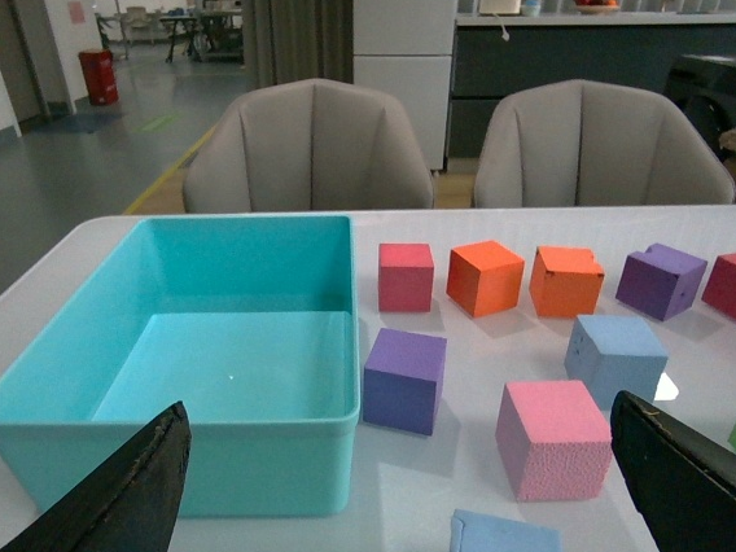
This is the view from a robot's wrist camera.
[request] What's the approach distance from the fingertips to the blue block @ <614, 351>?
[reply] 10.2 in
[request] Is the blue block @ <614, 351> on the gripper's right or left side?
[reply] right
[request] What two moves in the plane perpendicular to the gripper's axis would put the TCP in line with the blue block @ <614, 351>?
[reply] right 8.5 in, down 7.3 in
